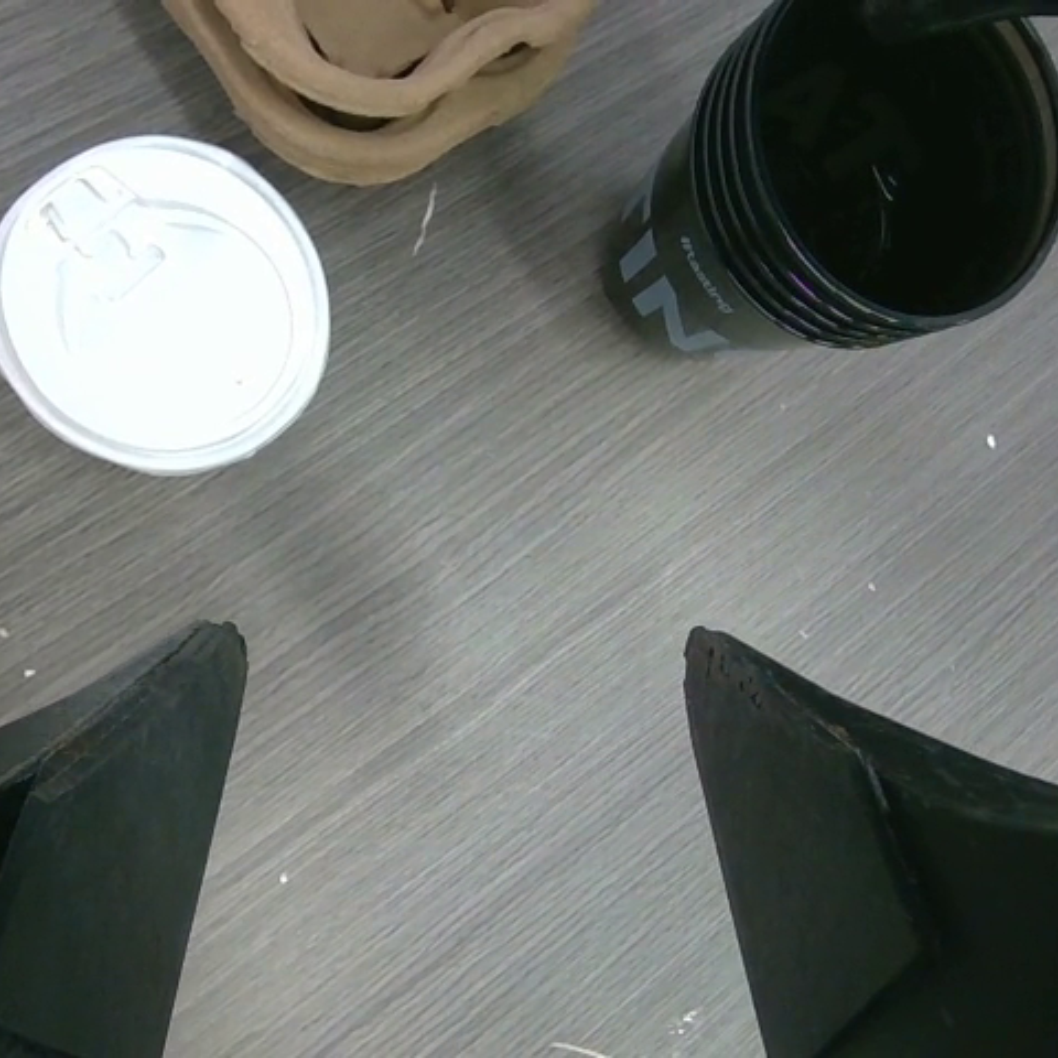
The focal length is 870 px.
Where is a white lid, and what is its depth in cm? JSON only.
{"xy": [157, 318], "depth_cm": 23.0}
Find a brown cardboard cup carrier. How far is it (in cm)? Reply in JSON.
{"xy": [358, 89], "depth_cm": 20.3}
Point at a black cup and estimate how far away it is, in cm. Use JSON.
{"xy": [858, 192], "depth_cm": 24.8}
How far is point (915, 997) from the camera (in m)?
0.073
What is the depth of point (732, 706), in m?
0.121
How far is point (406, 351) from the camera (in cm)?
28.8
